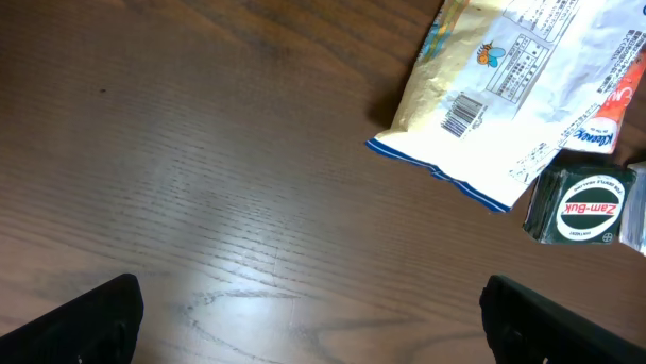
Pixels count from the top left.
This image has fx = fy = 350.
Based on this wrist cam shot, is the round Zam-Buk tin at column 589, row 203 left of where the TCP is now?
No.
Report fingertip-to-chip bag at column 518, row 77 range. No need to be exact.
Roughly 0.19 m.
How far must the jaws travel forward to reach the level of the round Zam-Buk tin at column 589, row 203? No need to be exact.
Roughly 0.15 m.
